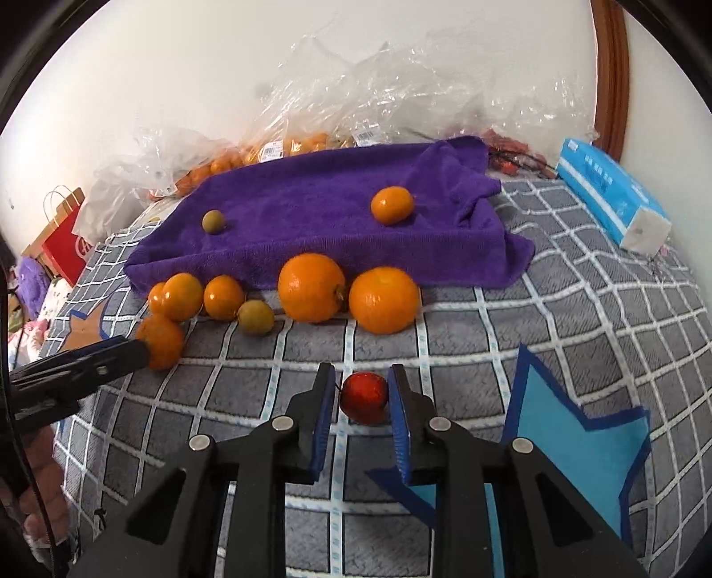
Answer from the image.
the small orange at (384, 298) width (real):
0.04 metres
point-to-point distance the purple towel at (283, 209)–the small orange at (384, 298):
0.19 metres
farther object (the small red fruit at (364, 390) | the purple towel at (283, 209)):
the purple towel
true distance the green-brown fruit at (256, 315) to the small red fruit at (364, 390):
0.09 metres
